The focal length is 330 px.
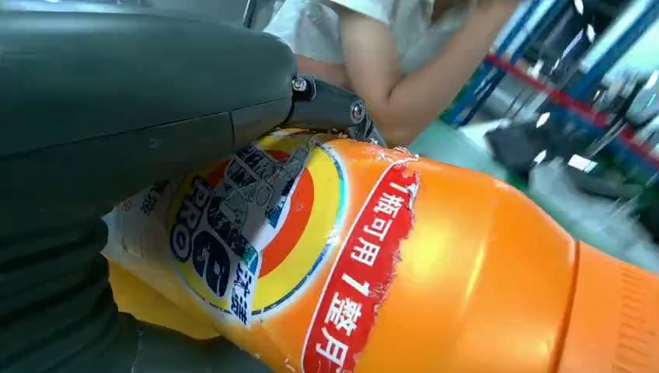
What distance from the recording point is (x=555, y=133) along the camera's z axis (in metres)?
0.71
